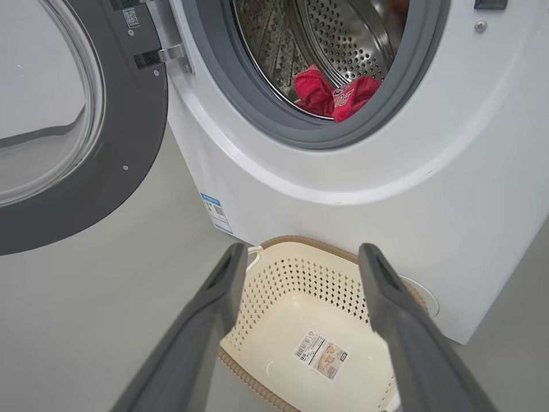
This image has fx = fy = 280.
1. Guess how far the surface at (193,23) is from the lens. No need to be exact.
42 centimeters
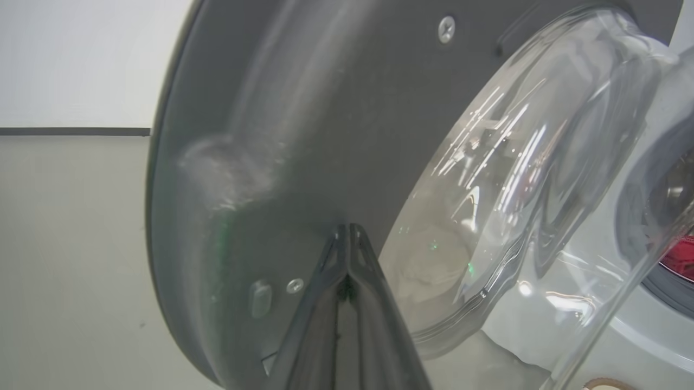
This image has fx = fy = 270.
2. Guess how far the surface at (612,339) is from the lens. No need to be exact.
43 centimeters
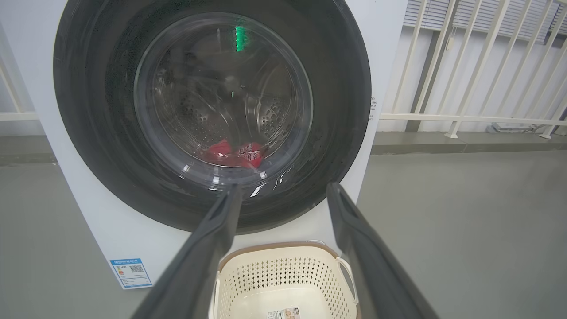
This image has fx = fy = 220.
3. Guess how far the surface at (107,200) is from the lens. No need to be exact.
42 centimeters
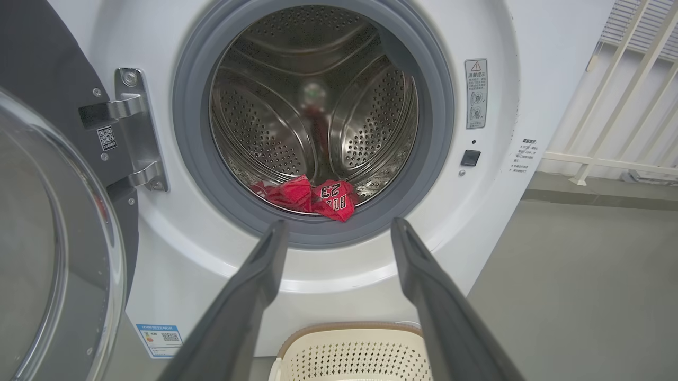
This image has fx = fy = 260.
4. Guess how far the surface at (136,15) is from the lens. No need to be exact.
23 centimeters
